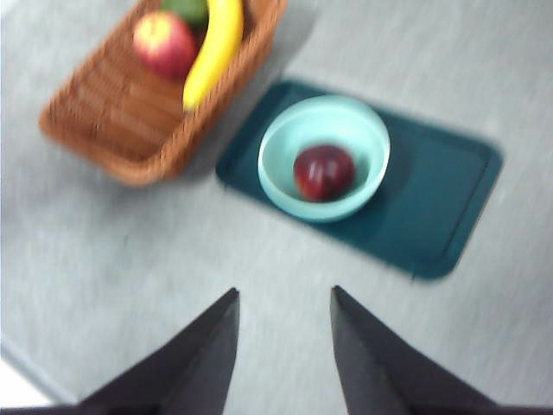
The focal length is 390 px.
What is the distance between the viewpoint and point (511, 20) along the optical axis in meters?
0.447

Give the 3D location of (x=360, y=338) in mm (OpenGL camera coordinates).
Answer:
(17, -30, -88)

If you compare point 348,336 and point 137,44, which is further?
point 137,44

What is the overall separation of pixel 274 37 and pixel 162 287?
0.343 m

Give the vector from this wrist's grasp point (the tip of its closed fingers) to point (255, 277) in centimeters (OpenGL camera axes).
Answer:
(-2.9, -4.1, -26.0)

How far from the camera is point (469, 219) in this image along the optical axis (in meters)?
0.360

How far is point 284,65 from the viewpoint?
19.23 inches

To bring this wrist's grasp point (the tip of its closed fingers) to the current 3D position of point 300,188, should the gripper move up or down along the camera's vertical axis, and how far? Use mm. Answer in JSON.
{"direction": "up", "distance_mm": 47}

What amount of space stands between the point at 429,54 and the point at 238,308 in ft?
1.418

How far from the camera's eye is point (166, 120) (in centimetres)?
48.0

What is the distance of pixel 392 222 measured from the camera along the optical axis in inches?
14.79

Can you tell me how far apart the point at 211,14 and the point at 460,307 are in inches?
16.44

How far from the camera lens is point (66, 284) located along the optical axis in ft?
1.381

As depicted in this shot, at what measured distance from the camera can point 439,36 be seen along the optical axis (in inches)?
18.03

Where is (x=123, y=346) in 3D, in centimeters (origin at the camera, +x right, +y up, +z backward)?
(-15.6, -13.6, -38.0)

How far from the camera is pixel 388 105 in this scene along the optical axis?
1.421 feet

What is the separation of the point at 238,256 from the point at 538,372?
0.273m

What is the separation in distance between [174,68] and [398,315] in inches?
14.66

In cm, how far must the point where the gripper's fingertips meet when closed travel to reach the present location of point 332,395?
24.5

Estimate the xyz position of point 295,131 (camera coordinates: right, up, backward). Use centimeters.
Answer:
(1.2, 7.6, -39.7)

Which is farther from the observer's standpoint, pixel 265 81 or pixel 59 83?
pixel 59 83

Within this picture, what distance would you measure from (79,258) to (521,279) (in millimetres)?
439

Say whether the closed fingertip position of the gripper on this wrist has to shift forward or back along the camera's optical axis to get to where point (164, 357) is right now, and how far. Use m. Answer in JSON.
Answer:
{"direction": "back", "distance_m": 0.042}

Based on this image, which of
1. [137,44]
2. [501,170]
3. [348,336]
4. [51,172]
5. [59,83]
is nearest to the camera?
[348,336]

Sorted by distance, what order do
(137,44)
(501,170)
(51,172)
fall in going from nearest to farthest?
(501,170)
(137,44)
(51,172)

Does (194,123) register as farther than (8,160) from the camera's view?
No

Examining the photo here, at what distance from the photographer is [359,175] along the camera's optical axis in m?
0.388
